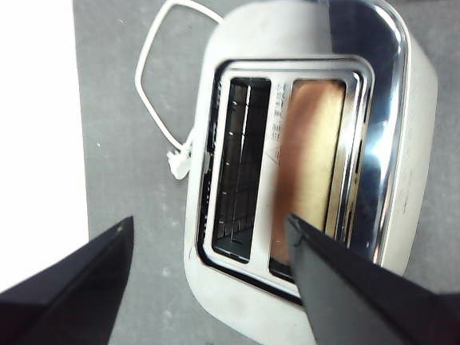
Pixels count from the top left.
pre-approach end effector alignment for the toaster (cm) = right 1.1, then down 13.8
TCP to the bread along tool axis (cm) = 11.1
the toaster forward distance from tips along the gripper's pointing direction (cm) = 11.0
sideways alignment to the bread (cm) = right 6.5
